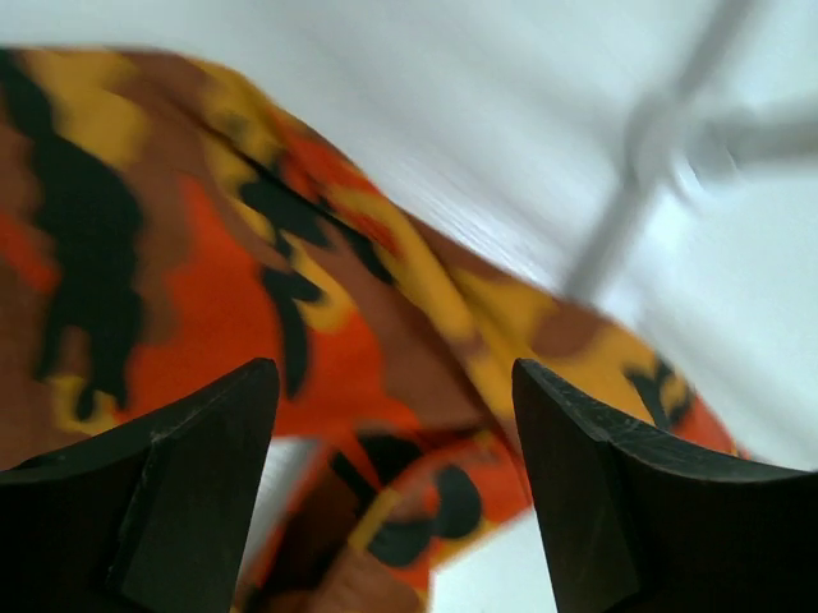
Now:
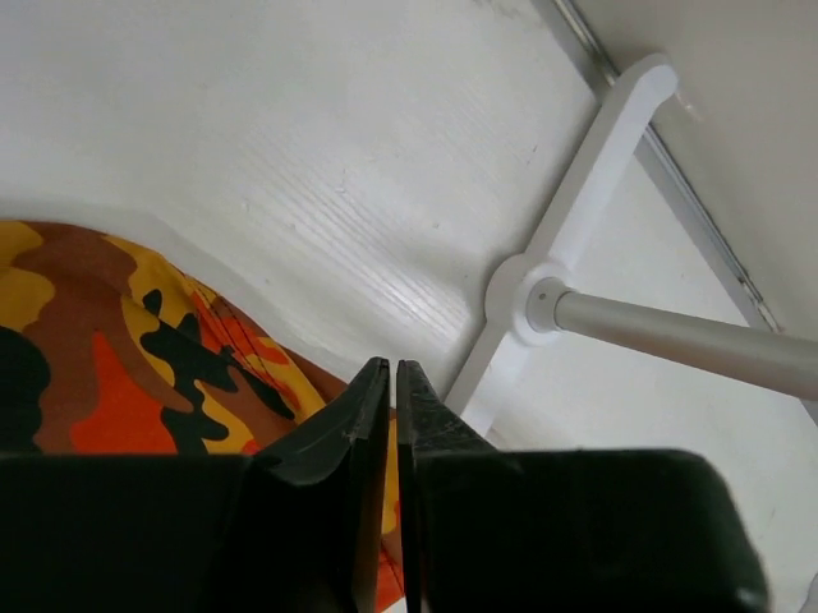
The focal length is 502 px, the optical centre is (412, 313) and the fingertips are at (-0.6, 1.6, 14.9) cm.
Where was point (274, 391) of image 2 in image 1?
[371, 247]
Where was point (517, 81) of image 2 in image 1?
out of view
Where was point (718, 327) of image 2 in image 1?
out of view
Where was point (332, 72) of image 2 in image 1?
out of view
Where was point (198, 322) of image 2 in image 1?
[289, 161]
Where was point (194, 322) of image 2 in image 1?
[285, 161]
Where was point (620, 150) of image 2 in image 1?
out of view
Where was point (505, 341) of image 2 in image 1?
[665, 206]
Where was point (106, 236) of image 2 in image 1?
[195, 62]
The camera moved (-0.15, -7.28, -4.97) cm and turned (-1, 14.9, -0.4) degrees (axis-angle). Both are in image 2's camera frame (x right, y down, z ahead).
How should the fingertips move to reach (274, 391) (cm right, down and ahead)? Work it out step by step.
Match in image 1: (371, 247)
Lens distortion: small
With the camera's turn undone = (371, 247) rotated by (1, -14.9, 0.4) degrees = (234, 233)
Parallax in y = 233 - 391 = -158 px
Pixels from centre = 233 - 313 = -80 px
Depth = (focal length * move down - pixels from centre * move ahead) / parallax = (502 * (-7.28) - (-80) * (-4.97)) / (-158) = (-3654.56 - 397.6) / (-158) = -4052.16 / (-158) = 25.6 cm
Right of the camera = (x - centre x) * depth / focal length = (274 - 412) * 25.6 / 502 = -7.0 cm
Down from the camera = (y - centre y) * depth / focal length = (391 - 313) * 25.6 / 502 = 4.0 cm
Offset = (right, down, depth) - fingertips = (-7.0, 4.0, 25.6) - (-0.6, 1.6, 14.9) = (-6.4, 2.4, 10.7) cm
Would closing now pinch that exact spot? no
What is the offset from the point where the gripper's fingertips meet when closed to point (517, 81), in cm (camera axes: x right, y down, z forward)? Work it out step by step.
Match in image 1: out of view, so can't triangulate
Depth by eye ~ 30.5 cm
Right of the camera ~ 6.4 cm
Down from the camera ~ -14.3 cm
Offset = (right, down, depth) - fingertips = (6.4, -14.3, 30.5) - (-0.6, 1.6, 14.9) = (7.0, -15.9, 15.6) cm
Would closing now pinch that exact spot? no
